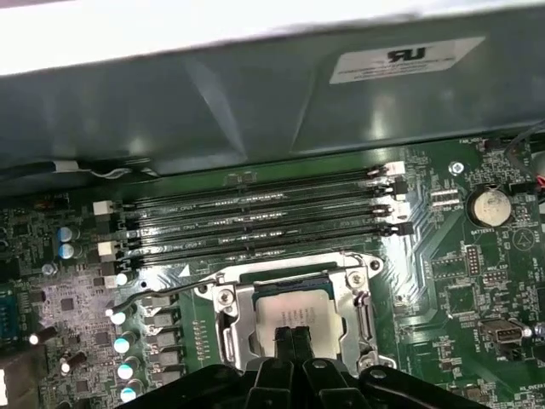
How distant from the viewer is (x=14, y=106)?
0.078 meters

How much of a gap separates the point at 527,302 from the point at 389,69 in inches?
7.04

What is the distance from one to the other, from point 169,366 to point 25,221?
0.368ft

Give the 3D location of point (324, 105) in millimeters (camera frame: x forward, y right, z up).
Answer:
(102, 16, 31)

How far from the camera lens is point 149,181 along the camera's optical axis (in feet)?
0.608

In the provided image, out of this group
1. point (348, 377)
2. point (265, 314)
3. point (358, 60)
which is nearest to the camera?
point (358, 60)

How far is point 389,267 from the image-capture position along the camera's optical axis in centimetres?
18.6

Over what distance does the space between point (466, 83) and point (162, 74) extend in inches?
3.32

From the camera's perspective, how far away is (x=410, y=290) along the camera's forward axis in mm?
186

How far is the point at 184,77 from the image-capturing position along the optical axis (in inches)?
2.86

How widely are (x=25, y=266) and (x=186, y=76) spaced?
17.3 cm

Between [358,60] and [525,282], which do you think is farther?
[525,282]

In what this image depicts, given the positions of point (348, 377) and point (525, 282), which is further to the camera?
point (525, 282)

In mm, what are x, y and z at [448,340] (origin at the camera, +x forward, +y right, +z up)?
(186, 98, -73)

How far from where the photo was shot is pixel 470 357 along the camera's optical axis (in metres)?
0.186

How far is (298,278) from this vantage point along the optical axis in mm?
181

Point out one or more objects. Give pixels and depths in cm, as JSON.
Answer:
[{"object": "coin battery", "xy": [486, 205], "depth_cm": 18.1}, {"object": "metal-framed socket", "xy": [228, 329], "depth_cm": 17.6}, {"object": "cpu", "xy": [271, 314], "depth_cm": 17.7}, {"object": "case wall", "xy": [255, 94], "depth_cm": 8.7}]

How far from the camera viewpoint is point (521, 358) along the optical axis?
0.177 m
